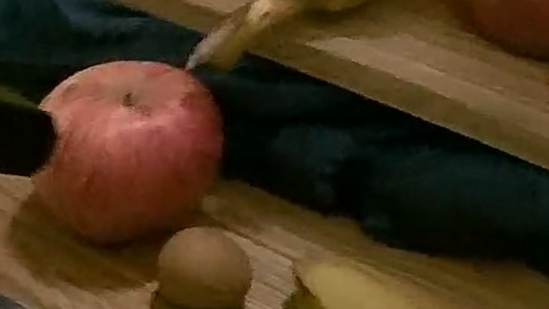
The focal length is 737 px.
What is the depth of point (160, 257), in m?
0.226
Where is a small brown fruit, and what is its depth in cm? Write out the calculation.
Pixel: (203, 269)
Opposite edges: (156, 270), (252, 270)
Size in the image = 252 − 156 = 96 px
True size ≈ 3.0 cm
Distance = focal length × true size ÷ size in the image = 737 × 3.0 ÷ 96 = 23.0 cm
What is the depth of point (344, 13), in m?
0.264
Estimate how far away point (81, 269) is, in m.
0.233
